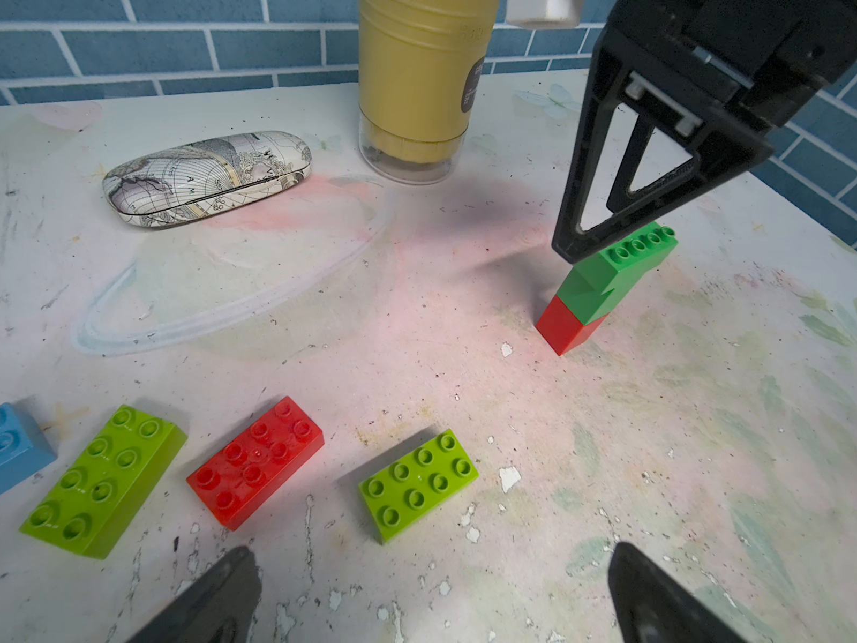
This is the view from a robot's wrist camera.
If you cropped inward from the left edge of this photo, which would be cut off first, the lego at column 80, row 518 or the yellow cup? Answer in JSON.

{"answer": "the lego"}

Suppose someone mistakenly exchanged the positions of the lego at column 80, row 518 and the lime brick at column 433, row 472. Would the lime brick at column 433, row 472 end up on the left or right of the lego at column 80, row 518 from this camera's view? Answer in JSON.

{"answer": "left"}

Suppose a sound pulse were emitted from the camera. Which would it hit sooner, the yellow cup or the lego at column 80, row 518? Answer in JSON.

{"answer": "the lego"}

